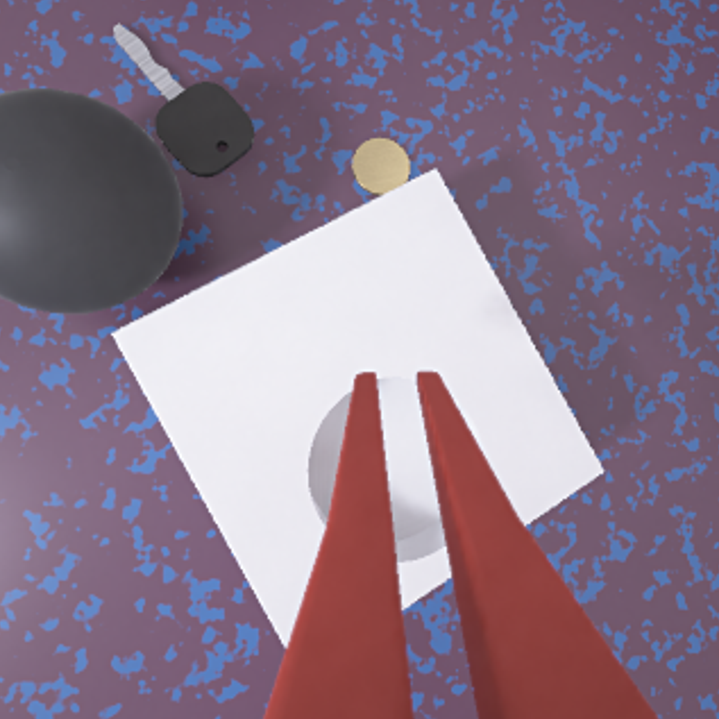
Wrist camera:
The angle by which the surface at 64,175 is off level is 22 degrees.
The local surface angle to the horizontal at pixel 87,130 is 36 degrees.
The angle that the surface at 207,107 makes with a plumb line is 90 degrees.
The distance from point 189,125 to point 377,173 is 0.06 meters.
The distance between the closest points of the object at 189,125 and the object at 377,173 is 0.03 meters.
